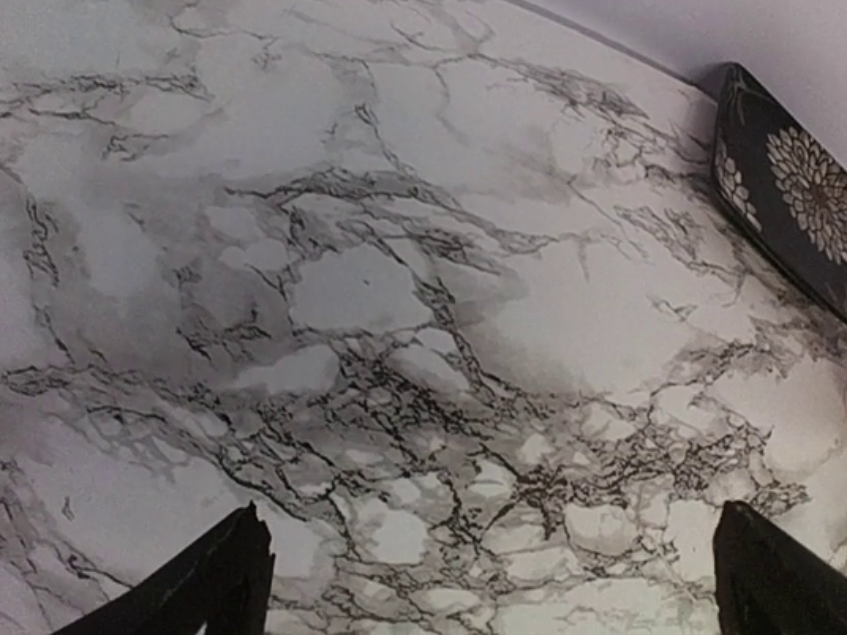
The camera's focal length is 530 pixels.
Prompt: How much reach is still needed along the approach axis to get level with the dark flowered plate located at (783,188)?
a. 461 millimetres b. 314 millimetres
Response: b. 314 millimetres

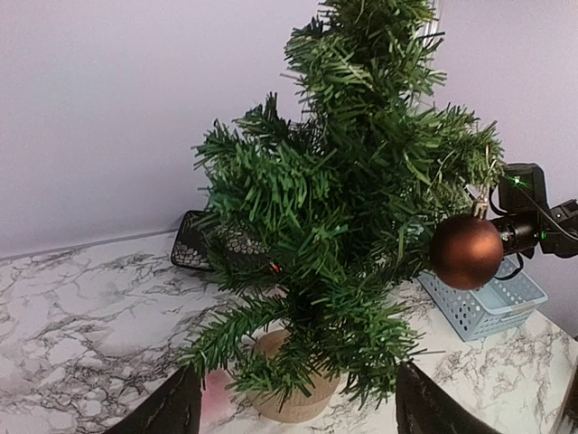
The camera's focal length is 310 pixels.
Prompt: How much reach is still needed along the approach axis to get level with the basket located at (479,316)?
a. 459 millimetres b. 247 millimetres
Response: b. 247 millimetres

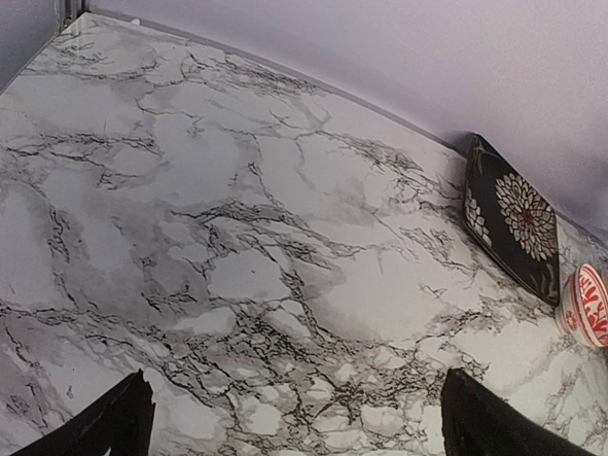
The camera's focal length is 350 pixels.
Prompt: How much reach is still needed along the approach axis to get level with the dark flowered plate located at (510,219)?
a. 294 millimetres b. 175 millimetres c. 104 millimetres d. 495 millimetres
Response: a. 294 millimetres

